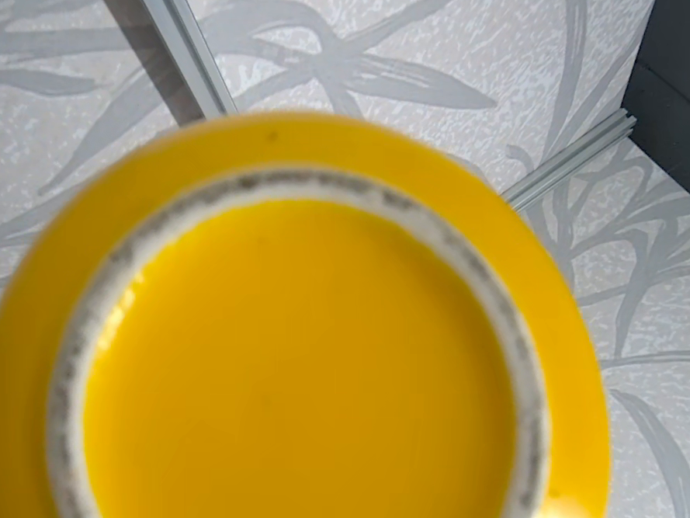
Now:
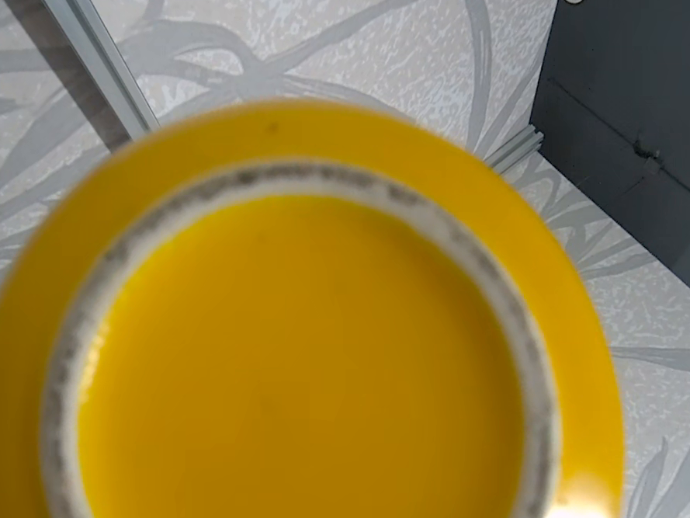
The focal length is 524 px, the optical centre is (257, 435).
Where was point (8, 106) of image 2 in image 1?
[88, 86]
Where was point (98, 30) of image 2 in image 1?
[181, 8]
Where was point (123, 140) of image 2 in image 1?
[197, 119]
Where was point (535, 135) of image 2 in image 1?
[627, 119]
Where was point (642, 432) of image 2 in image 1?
out of view
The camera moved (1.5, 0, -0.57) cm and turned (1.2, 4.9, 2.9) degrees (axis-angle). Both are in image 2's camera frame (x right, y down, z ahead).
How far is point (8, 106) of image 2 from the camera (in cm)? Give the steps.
Same point in image 1: (88, 86)
Lens distortion: small, but non-square pixels can throw off triangulation
Depth by eye: about 45.2 cm
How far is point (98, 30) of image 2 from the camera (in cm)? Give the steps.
Same point in image 1: (181, 8)
Lens distortion: small, but non-square pixels can throw off triangulation
Depth by eye: about 40.6 cm
